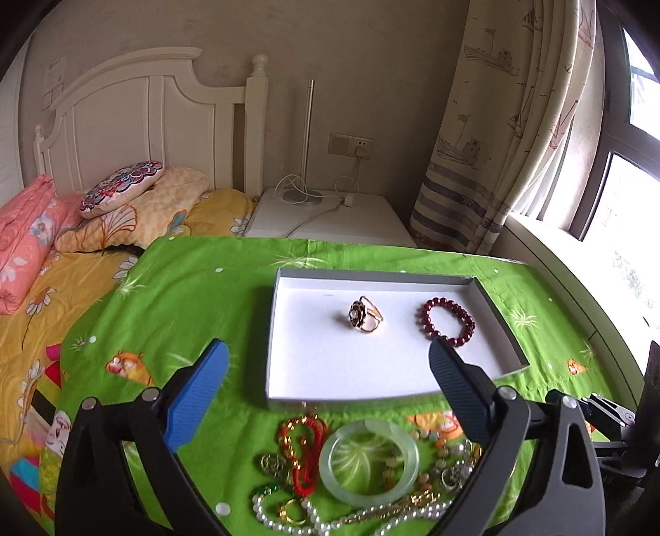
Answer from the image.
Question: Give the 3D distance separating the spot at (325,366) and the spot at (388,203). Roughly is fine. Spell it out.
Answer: Ninety-one centimetres.

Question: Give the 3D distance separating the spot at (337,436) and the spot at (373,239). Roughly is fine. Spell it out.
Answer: Sixty-four centimetres.

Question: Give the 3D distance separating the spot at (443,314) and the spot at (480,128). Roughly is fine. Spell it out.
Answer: Sixty-six centimetres.

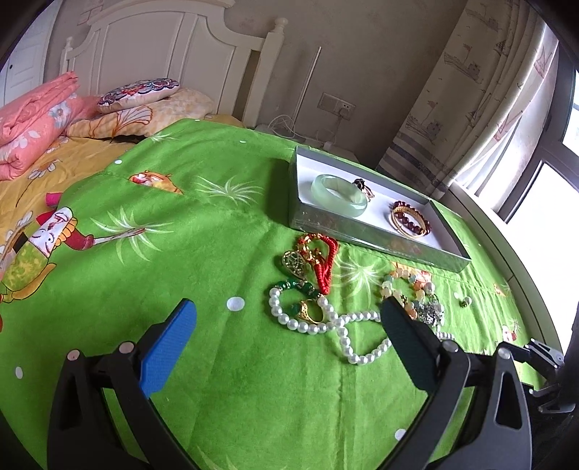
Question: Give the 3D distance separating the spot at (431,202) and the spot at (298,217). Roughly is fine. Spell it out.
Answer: Thirty-two centimetres.

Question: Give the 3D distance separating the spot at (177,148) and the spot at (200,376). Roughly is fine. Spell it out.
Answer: Twenty-nine centimetres.

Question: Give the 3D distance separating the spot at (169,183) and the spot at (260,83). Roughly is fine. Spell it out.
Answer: Eighty-nine centimetres.

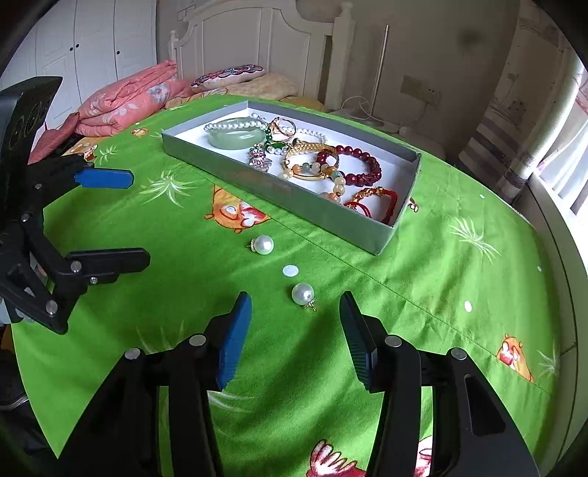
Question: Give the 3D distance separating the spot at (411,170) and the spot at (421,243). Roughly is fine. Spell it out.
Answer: Twelve centimetres.

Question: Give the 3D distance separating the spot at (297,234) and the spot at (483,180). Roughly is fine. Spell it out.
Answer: Sixty-seven centimetres.

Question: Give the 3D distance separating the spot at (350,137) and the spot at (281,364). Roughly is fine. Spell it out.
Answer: Twenty-eight centimetres.

